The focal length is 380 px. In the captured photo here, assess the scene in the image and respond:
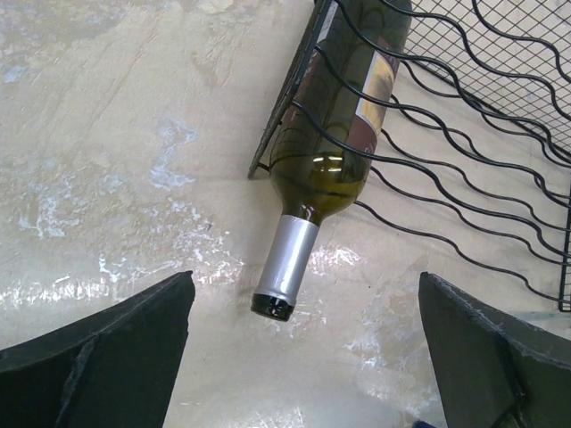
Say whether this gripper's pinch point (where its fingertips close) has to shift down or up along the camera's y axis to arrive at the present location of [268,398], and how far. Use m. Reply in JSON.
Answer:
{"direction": "down", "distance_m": 0.115}

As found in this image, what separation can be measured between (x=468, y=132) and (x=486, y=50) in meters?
0.12

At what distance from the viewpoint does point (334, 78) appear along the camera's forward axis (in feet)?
0.90

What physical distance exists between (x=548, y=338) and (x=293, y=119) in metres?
0.21

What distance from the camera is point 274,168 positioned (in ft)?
0.89

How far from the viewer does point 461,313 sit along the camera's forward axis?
3.89 inches

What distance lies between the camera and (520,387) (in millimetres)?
68

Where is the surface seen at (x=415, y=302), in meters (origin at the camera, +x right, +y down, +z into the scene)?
(0.120, 0.082, 0.344)

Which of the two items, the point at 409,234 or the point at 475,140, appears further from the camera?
the point at 475,140

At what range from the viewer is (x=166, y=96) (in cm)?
32.0

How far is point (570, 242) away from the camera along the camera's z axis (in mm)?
414

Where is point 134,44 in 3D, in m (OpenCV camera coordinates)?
(-0.121, -0.137, 0.322)

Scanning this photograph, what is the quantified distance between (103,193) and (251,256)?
4.59 inches

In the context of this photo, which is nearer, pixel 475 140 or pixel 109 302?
pixel 109 302

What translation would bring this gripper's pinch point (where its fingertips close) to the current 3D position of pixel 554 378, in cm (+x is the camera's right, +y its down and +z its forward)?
(3.6, 0.2, -9.0)

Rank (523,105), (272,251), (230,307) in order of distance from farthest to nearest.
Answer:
(523,105) > (230,307) > (272,251)

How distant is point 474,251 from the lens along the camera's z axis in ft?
1.22

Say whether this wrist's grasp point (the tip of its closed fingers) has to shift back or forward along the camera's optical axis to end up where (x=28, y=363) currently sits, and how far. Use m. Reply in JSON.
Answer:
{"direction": "back", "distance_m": 0.075}

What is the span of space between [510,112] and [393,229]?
22.3 cm

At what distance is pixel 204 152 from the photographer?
1.048ft

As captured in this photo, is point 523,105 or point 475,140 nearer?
point 475,140

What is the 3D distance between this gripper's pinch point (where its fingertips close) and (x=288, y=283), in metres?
0.10

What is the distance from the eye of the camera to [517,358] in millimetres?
70

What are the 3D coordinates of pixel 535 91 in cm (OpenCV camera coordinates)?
(31.2, -15.3, 44.6)

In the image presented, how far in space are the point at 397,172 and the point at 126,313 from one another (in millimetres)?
309

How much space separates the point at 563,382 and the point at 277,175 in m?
0.23

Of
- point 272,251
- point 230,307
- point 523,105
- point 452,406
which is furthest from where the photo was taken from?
point 523,105
